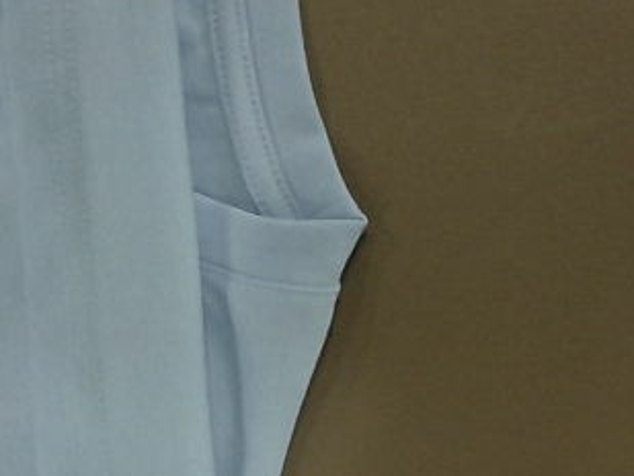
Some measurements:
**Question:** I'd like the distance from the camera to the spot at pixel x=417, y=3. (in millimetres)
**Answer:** about 245 millimetres

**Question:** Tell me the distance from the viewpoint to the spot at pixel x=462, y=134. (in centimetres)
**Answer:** about 24.3 centimetres

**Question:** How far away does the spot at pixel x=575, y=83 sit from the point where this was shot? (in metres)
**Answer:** about 0.238 metres

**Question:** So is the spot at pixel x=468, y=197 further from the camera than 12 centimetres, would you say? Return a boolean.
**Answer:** true

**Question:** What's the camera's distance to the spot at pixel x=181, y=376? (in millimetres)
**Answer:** about 252 millimetres

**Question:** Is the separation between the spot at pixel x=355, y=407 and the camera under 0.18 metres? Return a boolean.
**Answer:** false

